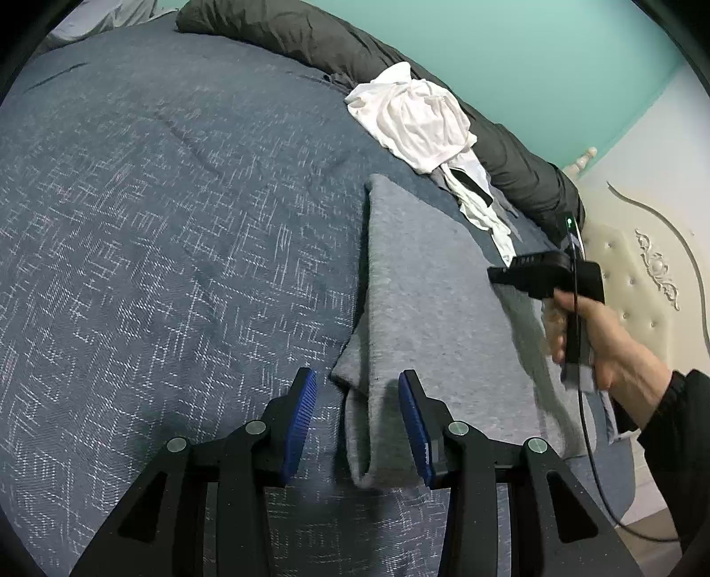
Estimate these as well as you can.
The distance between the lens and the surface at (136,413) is 8.7 cm.
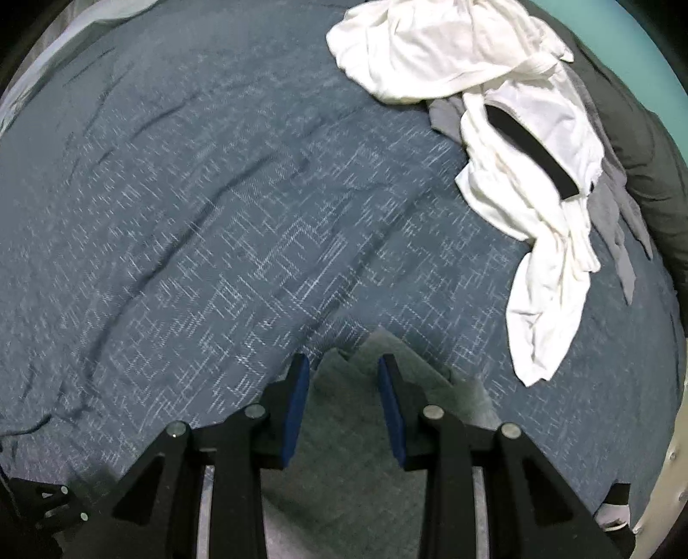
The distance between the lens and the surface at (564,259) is 18.4 cm.
